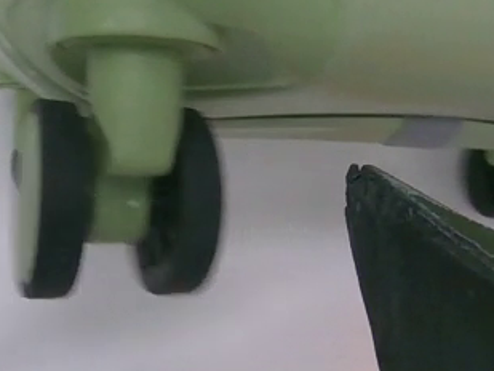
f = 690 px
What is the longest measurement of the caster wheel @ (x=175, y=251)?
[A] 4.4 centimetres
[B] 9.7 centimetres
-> A
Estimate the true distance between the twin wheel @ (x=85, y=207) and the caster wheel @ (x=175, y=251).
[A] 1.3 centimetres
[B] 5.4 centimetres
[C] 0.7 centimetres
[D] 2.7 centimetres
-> D
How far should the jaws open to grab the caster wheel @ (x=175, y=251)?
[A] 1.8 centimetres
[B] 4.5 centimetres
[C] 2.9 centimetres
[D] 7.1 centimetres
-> A
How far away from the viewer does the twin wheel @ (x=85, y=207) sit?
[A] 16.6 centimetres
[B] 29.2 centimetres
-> A
